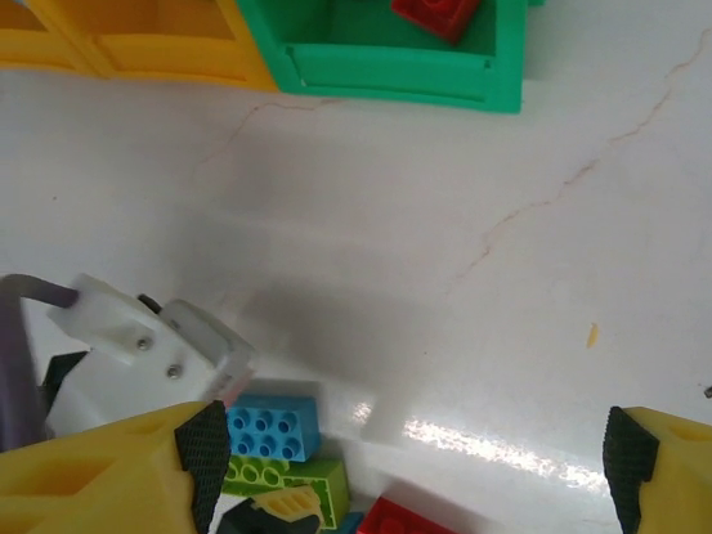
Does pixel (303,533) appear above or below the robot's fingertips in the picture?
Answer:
Below.
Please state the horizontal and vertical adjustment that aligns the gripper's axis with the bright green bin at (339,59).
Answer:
Left: 3.5 cm, up: 4.6 cm.
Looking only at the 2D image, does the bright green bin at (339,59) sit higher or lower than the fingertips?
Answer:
Higher.
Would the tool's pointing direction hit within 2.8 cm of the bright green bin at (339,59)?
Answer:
No.
